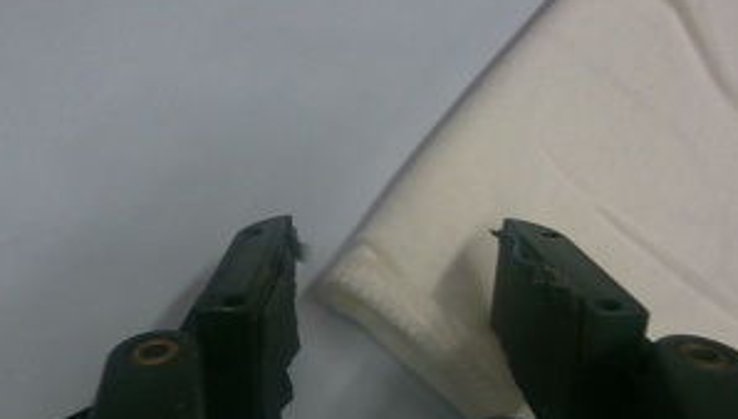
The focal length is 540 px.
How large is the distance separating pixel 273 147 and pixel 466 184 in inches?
1.77

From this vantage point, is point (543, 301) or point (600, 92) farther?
point (600, 92)

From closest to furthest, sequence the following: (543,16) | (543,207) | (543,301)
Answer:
(543,301)
(543,207)
(543,16)

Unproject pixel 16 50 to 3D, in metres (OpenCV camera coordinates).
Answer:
(-0.084, -0.038, 0.127)

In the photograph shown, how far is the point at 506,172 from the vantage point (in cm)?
12.8

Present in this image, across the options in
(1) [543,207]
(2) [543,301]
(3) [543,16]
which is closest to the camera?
(2) [543,301]

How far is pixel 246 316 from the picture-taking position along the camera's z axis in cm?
6.7

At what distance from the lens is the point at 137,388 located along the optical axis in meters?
0.059

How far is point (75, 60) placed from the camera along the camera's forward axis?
127 mm

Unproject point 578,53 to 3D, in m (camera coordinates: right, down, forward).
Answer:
(0.056, -0.042, 0.150)

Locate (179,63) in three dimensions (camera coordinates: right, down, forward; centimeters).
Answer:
(-4.6, -3.5, 13.1)

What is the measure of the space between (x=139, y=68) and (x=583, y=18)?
4.71 inches

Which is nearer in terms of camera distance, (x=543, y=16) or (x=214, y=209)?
(x=214, y=209)

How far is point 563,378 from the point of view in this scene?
7.2 cm

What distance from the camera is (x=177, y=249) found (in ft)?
0.357

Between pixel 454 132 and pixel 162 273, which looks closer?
pixel 162 273

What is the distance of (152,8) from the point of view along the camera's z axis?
0.138m

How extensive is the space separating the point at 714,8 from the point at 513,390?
0.138 m

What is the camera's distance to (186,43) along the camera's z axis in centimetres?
13.4

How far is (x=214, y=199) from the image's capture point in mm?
115

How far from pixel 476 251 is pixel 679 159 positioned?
61 mm

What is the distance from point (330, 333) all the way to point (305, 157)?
41 millimetres

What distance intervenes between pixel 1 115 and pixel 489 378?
4.69 inches
